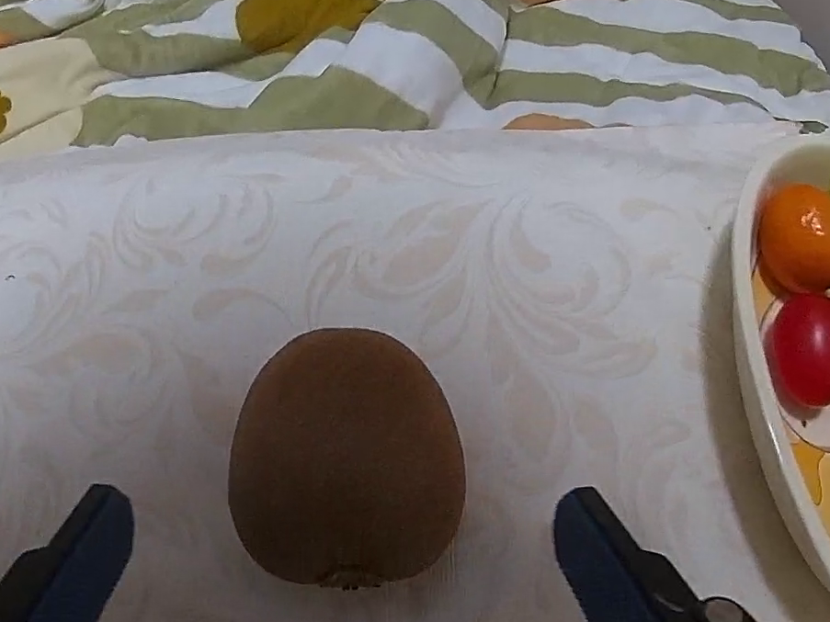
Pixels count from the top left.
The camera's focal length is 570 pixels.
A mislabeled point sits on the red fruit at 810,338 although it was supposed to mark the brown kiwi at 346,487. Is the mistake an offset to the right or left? Right
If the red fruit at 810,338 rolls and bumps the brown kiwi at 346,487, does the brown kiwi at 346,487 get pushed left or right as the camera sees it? Left
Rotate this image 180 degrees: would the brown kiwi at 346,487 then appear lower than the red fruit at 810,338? No
